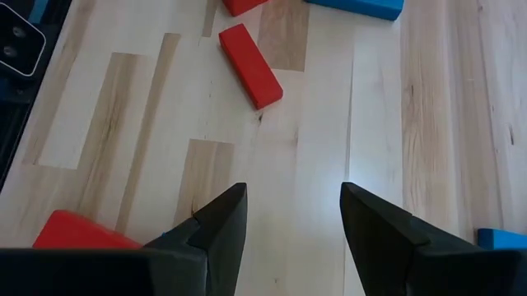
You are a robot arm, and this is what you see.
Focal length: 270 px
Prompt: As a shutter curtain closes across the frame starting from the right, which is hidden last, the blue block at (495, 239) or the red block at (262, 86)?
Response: The red block

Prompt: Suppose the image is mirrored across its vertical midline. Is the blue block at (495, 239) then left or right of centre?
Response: Left

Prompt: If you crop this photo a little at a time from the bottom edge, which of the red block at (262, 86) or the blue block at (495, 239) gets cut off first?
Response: The blue block

